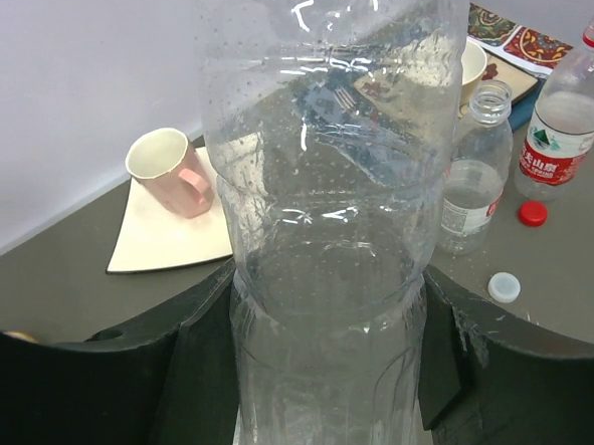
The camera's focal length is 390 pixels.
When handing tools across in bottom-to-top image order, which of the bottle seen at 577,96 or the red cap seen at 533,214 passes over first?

the red cap

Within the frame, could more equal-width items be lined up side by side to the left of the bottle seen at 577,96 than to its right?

yes

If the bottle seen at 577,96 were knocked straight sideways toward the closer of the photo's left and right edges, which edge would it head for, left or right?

right

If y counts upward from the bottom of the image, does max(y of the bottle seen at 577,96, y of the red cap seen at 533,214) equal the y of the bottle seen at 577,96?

yes

